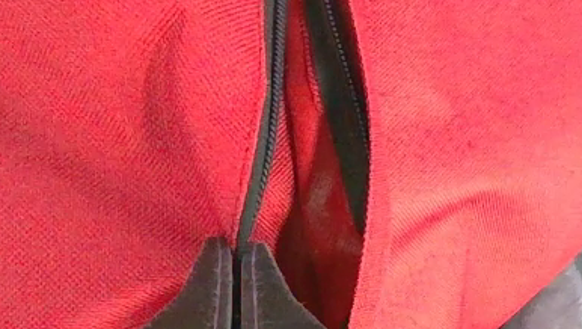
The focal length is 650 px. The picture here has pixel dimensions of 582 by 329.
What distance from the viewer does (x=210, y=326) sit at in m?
0.093

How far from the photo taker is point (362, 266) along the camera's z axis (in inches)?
6.84

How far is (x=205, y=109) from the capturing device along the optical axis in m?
0.150

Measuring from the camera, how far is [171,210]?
15.4 centimetres

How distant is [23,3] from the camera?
0.151 meters

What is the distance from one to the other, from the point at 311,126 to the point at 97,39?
6.0 cm

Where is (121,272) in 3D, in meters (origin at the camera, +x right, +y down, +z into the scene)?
(-0.041, 0.026, 0.152)

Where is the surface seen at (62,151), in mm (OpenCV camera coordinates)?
(-55, -3, 153)

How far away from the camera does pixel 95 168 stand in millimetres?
155

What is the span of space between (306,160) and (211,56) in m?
0.041

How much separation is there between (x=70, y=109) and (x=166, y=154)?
1.00 inches

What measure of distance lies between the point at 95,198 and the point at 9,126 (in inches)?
1.04

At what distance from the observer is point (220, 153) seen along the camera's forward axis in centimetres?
15.1

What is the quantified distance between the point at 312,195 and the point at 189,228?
0.039 m

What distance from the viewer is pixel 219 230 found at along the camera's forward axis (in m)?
0.148

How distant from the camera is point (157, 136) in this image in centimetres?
15.5

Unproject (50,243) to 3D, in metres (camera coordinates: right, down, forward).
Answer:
(-0.058, 0.019, 0.151)
